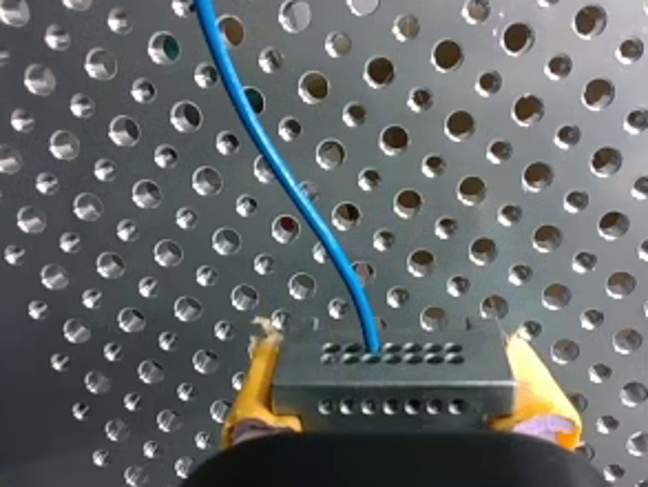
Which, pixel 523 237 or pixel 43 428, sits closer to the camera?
pixel 523 237

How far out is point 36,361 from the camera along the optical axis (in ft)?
0.794

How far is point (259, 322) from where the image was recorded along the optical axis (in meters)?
0.224

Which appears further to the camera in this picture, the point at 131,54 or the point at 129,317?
the point at 129,317

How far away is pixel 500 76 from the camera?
19.2cm

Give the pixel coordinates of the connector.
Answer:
(392, 370)

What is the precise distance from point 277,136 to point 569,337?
0.376 ft

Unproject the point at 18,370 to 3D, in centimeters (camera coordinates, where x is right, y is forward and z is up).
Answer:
(-10.7, 24.4, -4.5)

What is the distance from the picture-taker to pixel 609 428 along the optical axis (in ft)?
0.734

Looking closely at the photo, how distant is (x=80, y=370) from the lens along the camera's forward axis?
0.791 feet

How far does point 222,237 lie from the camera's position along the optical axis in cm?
22.4

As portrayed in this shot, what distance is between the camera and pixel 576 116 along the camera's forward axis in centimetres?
19.3

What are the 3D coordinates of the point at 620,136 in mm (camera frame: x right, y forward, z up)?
(87, 192, 32)

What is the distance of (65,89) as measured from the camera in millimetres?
211

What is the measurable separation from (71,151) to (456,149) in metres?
0.121

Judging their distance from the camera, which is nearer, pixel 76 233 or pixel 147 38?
pixel 147 38

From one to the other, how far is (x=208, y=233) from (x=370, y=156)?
2.29 inches

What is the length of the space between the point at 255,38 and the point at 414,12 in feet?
0.153
